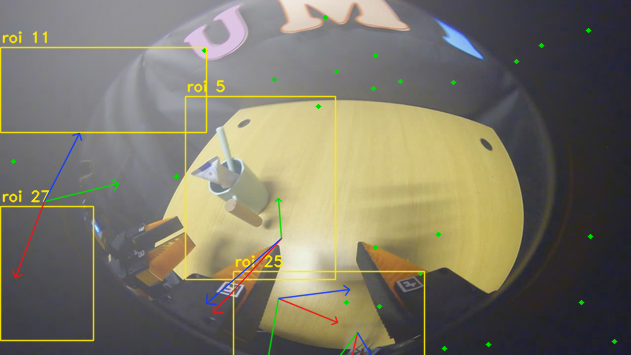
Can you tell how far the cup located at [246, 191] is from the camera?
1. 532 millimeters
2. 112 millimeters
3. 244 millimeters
3
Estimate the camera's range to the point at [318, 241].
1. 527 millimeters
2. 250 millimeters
2
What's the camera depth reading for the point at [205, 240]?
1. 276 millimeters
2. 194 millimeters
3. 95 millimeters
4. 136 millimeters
1
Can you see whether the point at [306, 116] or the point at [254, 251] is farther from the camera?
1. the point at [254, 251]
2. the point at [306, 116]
2
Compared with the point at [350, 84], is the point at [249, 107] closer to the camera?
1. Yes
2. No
2
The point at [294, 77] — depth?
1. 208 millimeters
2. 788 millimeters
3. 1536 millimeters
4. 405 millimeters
4
